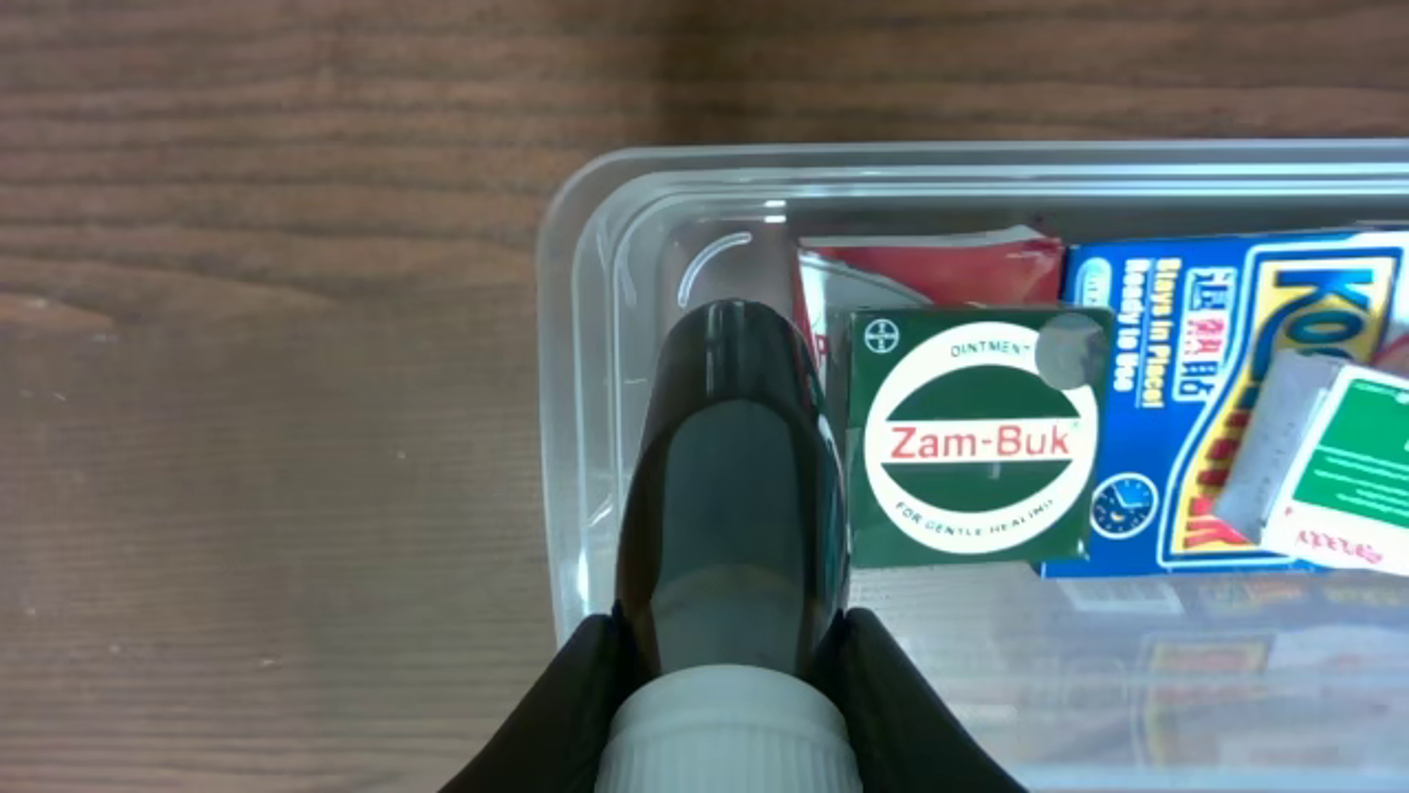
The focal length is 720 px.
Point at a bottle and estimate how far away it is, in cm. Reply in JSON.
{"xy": [732, 558], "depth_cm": 8.9}
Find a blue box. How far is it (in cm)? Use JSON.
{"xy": [1220, 300], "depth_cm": 19.1}
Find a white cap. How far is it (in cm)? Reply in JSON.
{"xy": [727, 728], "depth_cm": 7.3}
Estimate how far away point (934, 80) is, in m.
0.213
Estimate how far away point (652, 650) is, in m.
0.084
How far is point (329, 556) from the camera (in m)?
0.254
